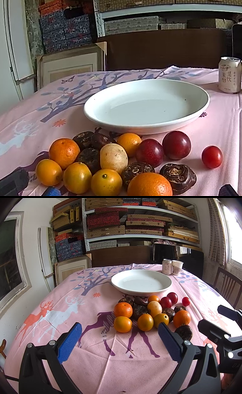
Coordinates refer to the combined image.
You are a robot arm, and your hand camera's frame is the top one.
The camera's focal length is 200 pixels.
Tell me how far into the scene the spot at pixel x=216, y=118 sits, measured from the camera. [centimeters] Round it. Maybe 34 centimeters.
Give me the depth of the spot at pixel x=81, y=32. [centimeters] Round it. 151 centimeters from the camera.
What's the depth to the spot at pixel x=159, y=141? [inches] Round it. 12 inches.
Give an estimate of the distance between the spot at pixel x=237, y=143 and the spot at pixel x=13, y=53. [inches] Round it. roughly 64 inches
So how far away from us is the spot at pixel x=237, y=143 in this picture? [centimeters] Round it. Close to 25 centimeters.
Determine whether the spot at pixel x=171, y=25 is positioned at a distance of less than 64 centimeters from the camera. No
